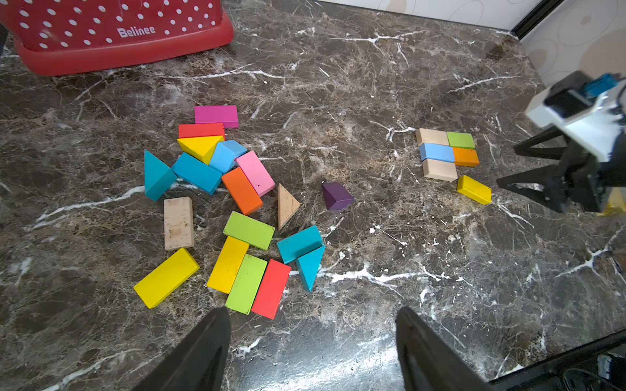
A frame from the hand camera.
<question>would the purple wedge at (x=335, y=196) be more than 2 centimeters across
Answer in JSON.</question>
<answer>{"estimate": true}</answer>
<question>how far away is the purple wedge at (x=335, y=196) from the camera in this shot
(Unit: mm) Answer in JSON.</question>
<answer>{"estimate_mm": 310}</answer>
